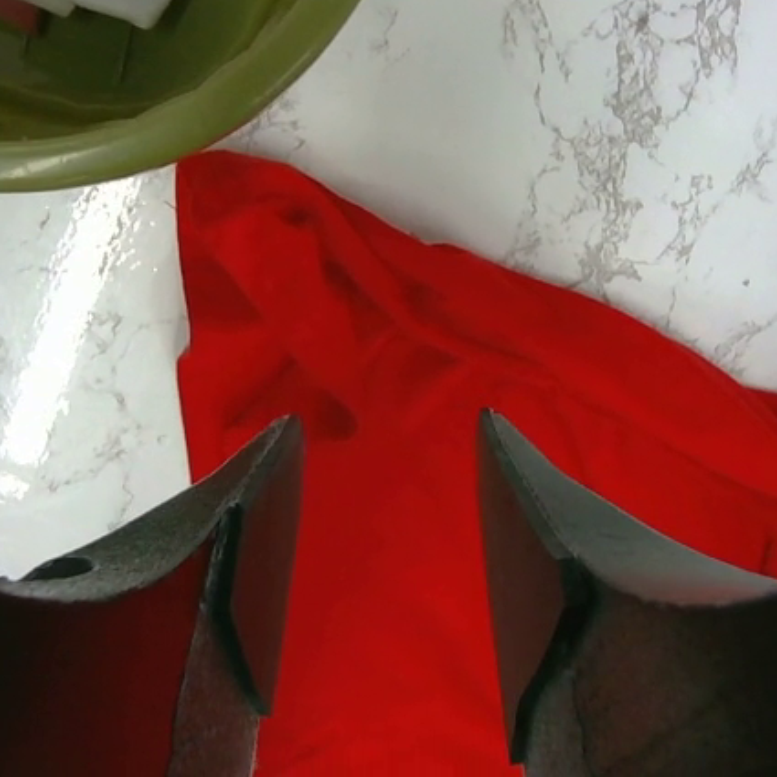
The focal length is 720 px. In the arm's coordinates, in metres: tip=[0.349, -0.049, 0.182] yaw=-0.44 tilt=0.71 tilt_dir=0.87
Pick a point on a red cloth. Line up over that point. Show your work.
Red cloth: at (329, 319)
Where the gripper would land: (309, 314)
Error right in the image ~ 0.009 m
Error up in the image ~ -0.003 m
Image right, in the arm's axes = (cos(yaw), sin(yaw)) = (cos(-0.44), sin(-0.44)) = (0.905, -0.426)
Image up, in the arm's axes = (-sin(yaw), cos(yaw)) = (0.426, 0.905)
Move = error right * image right + error up * image up = 0.009 * (0.905, -0.426) + (-0.003) * (0.426, 0.905) = (0.007, -0.007) m
Goal = tip + move = (0.349, -0.049) + (0.007, -0.007) = (0.356, -0.056) m
Distance to move = sqrt(0.007**2 + (-0.007)**2) = 0.010 m
Lined up before moving (within 0.02 m)? 0.010 < 0.02, so yes
